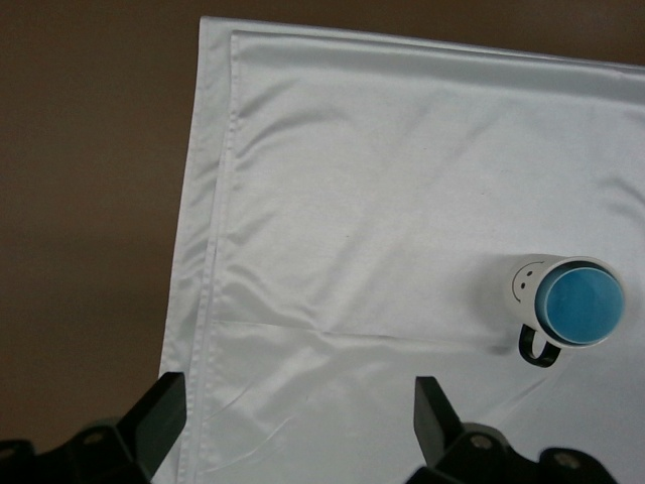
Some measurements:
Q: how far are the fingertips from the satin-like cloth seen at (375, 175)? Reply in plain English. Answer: Estimated at 35.2 cm.
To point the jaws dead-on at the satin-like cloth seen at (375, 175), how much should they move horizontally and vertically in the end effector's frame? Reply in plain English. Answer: The sideways and vertical offset from the gripper's axis to the satin-like cloth seen at (375, 175) is 7.0 cm to the right and 12.0 cm up.
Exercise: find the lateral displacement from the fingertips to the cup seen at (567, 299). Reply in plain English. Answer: Roughly 25.1 cm to the right for the cup seen at (567, 299).
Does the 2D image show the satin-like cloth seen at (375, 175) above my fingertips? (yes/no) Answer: Yes.
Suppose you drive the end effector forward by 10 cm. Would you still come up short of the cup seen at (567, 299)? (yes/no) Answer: yes
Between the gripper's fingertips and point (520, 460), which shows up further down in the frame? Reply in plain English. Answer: Point (520, 460) is further down in the frame.
